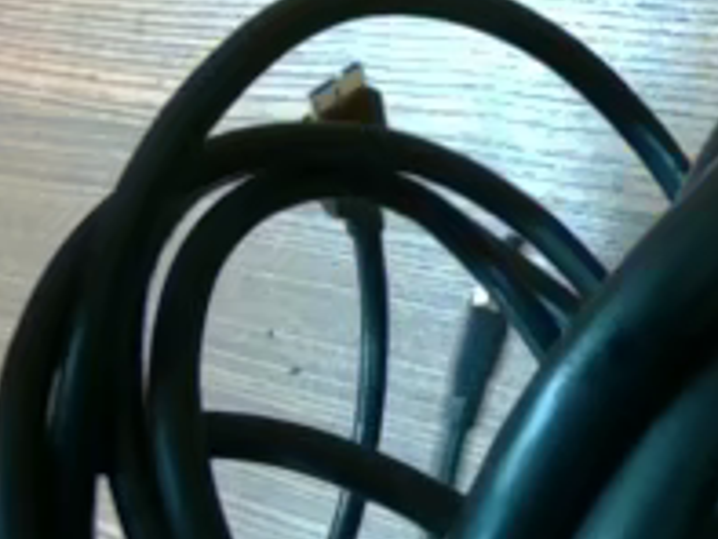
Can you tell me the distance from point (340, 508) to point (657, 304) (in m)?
0.245

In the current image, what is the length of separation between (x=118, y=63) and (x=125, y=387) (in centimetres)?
23.9

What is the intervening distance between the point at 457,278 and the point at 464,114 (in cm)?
3.8

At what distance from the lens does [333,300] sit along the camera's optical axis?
302 mm

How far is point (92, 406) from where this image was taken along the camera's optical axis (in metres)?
0.123

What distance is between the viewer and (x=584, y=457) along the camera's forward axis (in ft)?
0.197

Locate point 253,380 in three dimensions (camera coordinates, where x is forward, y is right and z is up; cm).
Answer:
(32.0, -2.7, -3.0)

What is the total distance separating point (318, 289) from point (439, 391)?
4.4 cm

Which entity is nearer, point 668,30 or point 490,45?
point 668,30

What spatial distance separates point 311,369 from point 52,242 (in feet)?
0.348

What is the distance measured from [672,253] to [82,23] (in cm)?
32.1

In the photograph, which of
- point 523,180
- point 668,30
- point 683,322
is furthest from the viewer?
point 523,180

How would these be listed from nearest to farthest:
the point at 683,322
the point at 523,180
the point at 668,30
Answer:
the point at 683,322, the point at 668,30, the point at 523,180

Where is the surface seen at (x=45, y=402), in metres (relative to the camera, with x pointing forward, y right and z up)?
(0.123, -0.031, -0.013)

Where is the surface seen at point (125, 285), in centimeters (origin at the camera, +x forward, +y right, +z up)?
(12.6, -2.4, -0.2)

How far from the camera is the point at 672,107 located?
0.798 feet

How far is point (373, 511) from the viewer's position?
294 millimetres

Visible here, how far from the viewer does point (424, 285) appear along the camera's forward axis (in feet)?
0.931

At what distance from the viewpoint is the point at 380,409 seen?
291 millimetres

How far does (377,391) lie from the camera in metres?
0.288

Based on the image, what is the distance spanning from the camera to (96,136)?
0.355 metres

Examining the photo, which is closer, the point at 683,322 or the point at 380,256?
the point at 683,322
